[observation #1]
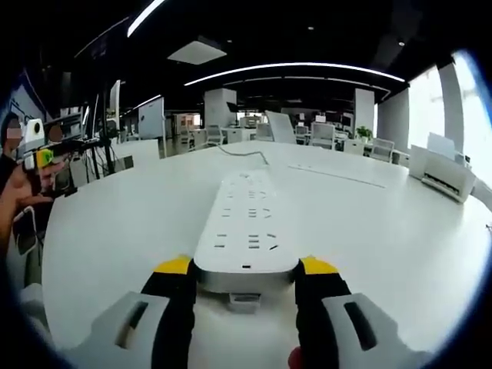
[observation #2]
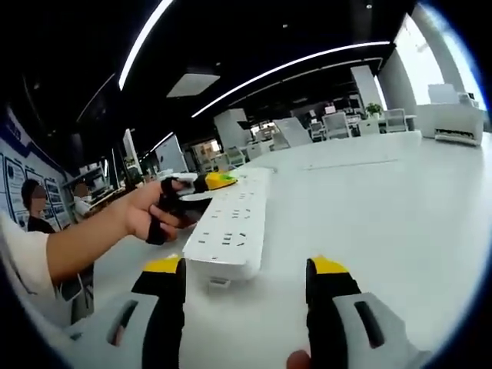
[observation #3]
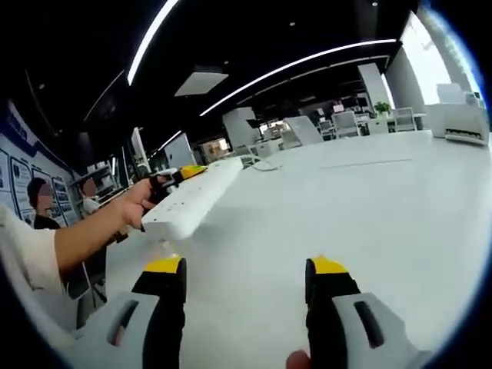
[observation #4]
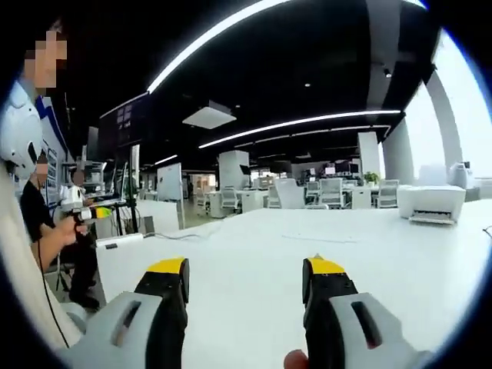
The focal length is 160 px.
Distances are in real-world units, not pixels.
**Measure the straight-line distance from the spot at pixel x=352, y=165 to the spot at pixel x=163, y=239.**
584.3cm

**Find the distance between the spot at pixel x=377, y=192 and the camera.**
231.9cm

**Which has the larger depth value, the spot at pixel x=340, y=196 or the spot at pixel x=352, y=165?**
the spot at pixel x=352, y=165

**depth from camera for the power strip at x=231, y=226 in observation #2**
16.9cm

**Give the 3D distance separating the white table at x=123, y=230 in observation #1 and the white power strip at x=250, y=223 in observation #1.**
17.3cm

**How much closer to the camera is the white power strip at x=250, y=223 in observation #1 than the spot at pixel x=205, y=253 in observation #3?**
9.5cm

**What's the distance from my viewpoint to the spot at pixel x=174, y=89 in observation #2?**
277.4cm

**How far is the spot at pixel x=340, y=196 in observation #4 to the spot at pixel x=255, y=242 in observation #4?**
274.9cm

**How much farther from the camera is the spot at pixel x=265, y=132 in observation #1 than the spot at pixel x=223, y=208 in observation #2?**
313.5cm

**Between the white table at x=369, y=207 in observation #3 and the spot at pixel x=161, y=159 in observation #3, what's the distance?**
598.9cm

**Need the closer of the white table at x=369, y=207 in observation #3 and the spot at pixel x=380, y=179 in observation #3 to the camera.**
the white table at x=369, y=207 in observation #3

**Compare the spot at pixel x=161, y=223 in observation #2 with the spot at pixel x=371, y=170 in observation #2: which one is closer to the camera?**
the spot at pixel x=161, y=223 in observation #2

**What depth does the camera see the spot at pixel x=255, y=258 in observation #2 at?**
13.0cm

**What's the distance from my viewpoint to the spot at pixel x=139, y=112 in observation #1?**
221.8cm

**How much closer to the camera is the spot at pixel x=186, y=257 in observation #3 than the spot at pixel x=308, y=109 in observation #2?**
466.1cm

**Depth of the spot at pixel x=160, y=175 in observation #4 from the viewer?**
281.3cm

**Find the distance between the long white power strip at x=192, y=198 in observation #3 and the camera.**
18.1cm

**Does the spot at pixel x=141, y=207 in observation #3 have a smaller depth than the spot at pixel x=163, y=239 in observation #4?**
yes

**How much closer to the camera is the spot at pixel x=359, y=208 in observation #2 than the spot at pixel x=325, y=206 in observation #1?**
5.1cm

